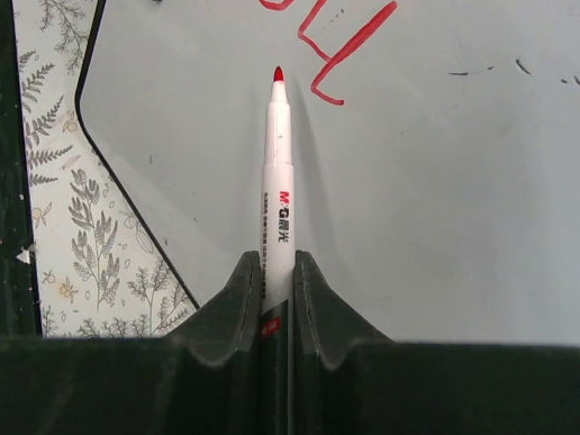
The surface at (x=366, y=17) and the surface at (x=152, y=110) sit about one hundred fifty-three millimetres from each other.
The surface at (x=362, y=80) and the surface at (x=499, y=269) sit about eighty-one millimetres from each other.
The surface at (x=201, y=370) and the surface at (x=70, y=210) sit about three hundred thirty-nine millimetres from each other.
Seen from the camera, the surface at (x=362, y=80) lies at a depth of one hundred fifty-six millimetres.
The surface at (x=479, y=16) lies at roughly one hundred twenty-four millimetres from the camera.
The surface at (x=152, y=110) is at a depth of two hundred fifty-five millimetres.
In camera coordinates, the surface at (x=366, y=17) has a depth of one hundred forty-six millimetres.
